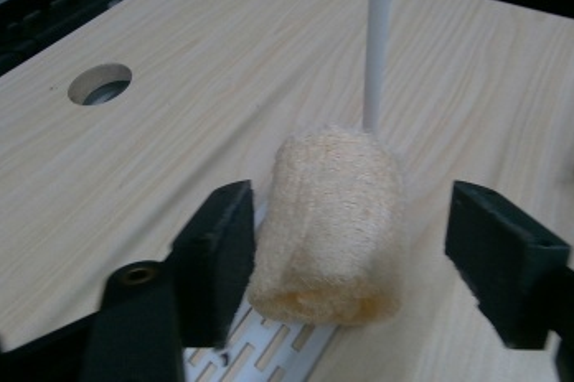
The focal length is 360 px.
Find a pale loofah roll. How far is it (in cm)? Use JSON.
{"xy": [329, 262], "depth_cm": 12.7}
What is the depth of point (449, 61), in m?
0.275
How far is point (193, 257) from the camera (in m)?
0.069
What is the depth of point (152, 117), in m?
0.258
